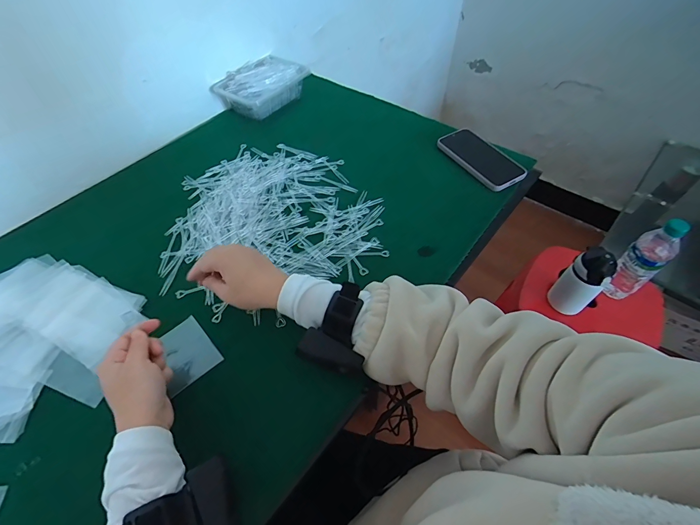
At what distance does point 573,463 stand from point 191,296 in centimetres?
45.2

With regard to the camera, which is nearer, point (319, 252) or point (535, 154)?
point (319, 252)

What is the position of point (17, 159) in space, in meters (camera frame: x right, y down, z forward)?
(-0.613, -0.190, 0.641)

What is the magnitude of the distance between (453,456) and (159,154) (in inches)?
30.22

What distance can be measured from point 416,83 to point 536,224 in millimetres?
752

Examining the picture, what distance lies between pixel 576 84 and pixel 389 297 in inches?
48.79

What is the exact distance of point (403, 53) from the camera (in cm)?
113.6

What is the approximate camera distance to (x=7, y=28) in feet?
1.93

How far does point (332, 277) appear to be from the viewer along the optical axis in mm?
486

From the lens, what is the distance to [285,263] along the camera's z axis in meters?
0.51

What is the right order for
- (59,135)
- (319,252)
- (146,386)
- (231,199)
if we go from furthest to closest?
(59,135)
(231,199)
(319,252)
(146,386)

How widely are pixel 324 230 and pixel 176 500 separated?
36.6 centimetres

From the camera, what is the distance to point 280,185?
60.1 cm

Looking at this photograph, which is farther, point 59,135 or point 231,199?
point 59,135

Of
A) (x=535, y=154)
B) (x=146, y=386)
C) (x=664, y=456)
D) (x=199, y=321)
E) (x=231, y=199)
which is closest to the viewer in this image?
(x=664, y=456)

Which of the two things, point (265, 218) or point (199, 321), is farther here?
point (265, 218)

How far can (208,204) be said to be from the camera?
570mm

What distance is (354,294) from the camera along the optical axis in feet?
1.36

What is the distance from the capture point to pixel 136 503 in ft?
0.96

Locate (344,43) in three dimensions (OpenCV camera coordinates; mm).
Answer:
(-16, -642, 1018)

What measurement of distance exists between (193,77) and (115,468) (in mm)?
698

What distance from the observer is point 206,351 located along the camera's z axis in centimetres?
43.5

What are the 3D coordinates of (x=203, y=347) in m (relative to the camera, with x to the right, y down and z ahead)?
(-0.185, 0.107, 0.437)
